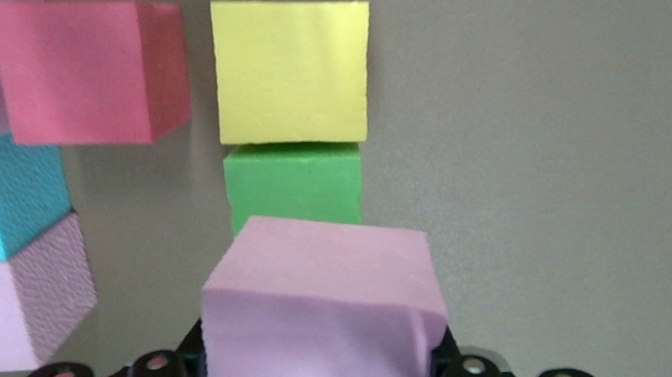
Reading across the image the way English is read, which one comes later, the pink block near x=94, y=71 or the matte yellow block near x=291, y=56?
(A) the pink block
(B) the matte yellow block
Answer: (B) the matte yellow block
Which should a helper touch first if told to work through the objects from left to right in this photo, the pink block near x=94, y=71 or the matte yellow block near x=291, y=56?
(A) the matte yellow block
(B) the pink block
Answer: (B) the pink block
